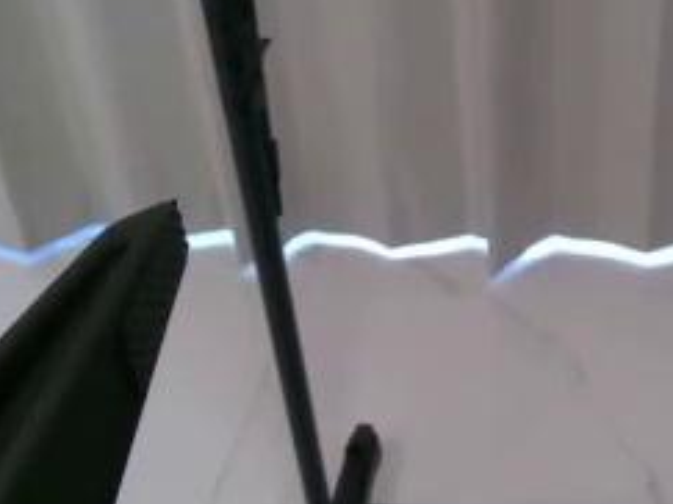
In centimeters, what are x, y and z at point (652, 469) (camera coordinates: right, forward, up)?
(38.5, 104.8, -26.5)

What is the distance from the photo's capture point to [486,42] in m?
1.253

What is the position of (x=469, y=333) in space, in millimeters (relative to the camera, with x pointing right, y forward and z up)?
(199, 1302, -120)

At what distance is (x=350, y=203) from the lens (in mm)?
1485

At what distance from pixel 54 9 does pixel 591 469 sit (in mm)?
1027

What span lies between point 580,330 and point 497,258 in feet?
0.624

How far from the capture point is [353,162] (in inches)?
56.71

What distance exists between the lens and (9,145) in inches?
59.81

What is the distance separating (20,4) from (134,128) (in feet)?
0.799

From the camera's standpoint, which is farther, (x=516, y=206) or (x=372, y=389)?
(x=516, y=206)

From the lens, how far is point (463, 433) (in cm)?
113.9

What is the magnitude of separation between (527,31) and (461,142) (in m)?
0.205

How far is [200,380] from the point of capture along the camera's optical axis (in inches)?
50.31

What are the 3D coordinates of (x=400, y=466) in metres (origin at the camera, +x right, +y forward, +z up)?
(0.083, 1.109, -0.266)

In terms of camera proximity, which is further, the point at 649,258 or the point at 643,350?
the point at 649,258

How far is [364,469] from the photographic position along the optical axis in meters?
1.075

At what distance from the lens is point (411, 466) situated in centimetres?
110.7

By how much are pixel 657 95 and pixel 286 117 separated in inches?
22.13

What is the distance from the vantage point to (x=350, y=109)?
4.562ft

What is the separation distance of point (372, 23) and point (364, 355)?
1.570 ft

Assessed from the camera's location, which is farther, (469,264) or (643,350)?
(469,264)
